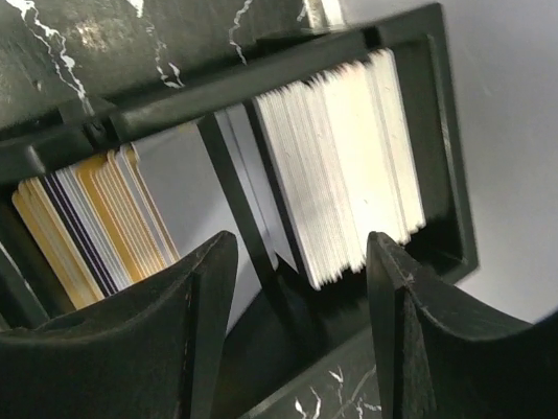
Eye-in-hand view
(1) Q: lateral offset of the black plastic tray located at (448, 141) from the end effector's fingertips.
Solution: right by 6.0cm
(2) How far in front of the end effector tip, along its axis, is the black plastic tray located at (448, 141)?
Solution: roughly 4.9cm
